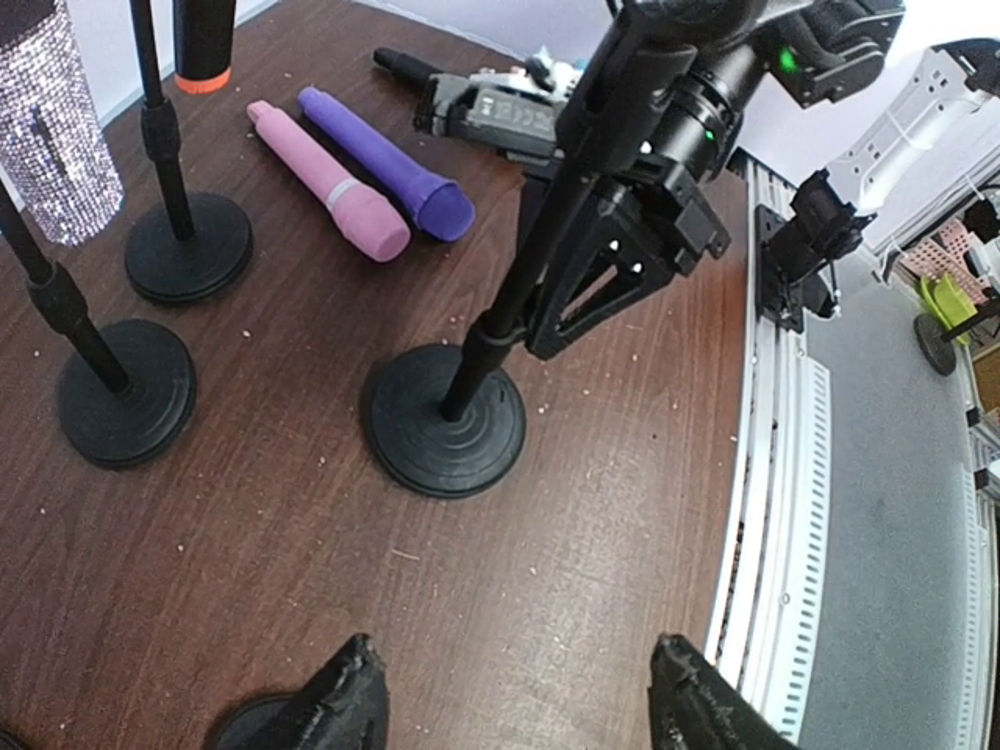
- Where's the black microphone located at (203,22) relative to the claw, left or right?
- left
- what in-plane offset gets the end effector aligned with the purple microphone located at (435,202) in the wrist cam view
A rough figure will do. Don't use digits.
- sixty-nine millimetres to the left and fifty-nine millimetres up
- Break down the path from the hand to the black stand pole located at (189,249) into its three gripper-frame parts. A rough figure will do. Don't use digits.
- two hundred fifty-two millimetres to the left, forty-five millimetres up and two hundred ninety-one millimetres forward
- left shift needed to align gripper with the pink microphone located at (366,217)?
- yes
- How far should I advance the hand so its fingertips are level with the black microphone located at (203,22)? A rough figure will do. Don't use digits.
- one hundred seventy-nine millimetres
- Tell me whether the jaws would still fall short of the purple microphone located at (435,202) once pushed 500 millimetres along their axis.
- no
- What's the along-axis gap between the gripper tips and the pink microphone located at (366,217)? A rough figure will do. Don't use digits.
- three hundred thirty-eight millimetres
